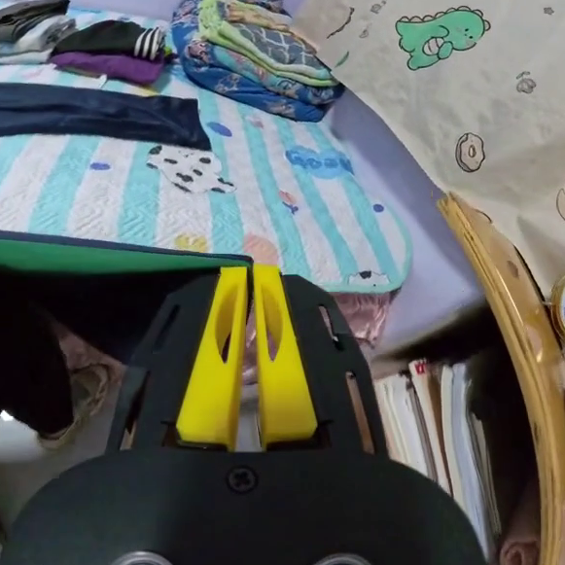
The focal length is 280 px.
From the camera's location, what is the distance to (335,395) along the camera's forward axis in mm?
70

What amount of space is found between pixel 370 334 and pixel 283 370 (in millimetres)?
691

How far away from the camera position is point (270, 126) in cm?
78.7

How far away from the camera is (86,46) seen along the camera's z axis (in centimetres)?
43.0

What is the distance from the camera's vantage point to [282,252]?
1.640 ft

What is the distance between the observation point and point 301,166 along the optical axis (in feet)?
2.426

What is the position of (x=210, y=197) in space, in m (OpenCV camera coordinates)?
(-0.130, -0.155, 0.476)

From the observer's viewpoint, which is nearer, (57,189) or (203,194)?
(57,189)

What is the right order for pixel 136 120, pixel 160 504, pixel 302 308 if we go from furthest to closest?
pixel 136 120 → pixel 302 308 → pixel 160 504

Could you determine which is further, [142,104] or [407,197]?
[407,197]

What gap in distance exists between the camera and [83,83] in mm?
457

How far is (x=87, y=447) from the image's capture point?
1.742 ft

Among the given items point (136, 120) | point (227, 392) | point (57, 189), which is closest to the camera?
point (227, 392)

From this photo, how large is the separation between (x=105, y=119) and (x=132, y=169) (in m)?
0.156

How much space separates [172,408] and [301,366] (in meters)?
0.037

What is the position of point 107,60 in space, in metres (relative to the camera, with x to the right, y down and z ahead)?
(-0.432, -0.574, 0.469)

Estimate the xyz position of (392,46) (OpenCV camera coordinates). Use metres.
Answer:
(0.308, -0.596, 0.525)

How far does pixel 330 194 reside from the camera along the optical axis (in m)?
0.700

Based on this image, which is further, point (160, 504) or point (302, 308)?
point (302, 308)

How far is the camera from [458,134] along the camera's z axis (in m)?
0.456

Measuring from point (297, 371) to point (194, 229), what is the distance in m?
0.382

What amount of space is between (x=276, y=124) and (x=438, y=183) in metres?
0.542

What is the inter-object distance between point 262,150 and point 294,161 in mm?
103
